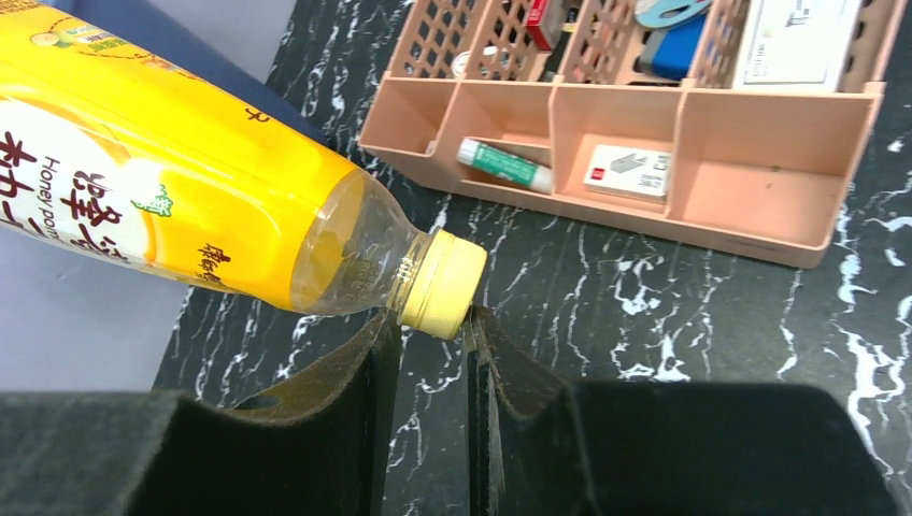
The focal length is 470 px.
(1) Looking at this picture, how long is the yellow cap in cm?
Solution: 2.9
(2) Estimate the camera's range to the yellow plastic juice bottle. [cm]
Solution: 11.3
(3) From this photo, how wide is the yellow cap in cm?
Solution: 1.7
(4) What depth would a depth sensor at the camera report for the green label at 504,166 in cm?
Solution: 34.8
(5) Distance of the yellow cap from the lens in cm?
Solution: 13.0
